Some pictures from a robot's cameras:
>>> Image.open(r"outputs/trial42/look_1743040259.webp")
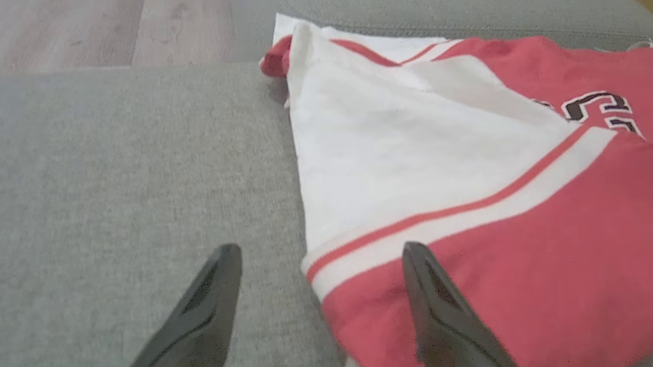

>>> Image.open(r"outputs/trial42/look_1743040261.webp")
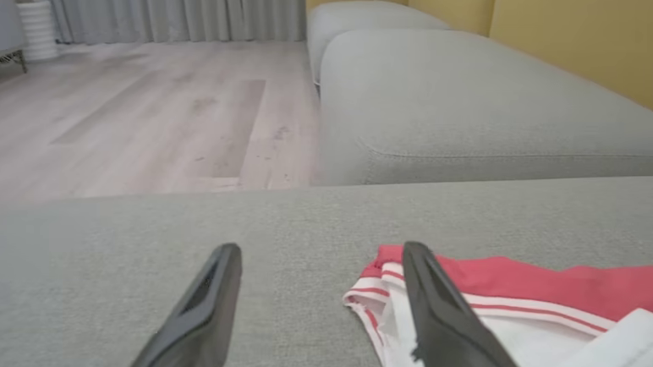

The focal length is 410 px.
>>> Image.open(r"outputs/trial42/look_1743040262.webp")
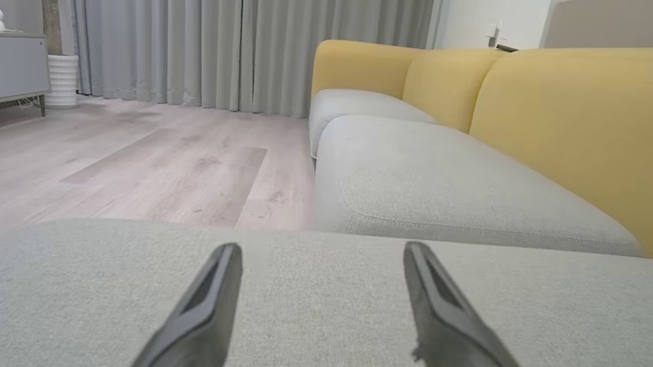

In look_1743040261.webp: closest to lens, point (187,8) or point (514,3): Point (514,3).
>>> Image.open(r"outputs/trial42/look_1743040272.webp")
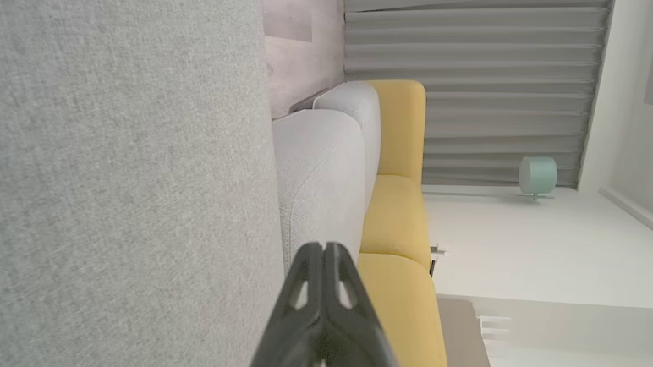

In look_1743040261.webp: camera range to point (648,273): 22.8 cm.
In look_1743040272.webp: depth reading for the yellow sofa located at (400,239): 188.9 cm.
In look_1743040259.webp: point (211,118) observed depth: 20.4 cm.
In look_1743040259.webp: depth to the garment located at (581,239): 13.4 cm.
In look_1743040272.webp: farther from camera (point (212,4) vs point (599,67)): Point (599,67).
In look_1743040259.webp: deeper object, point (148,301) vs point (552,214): Point (552,214).
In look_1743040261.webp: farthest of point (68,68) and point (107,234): Point (68,68).
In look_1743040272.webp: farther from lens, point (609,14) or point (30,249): Point (609,14).
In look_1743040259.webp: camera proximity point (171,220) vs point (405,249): Point (405,249).
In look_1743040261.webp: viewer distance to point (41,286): 26.0 cm.
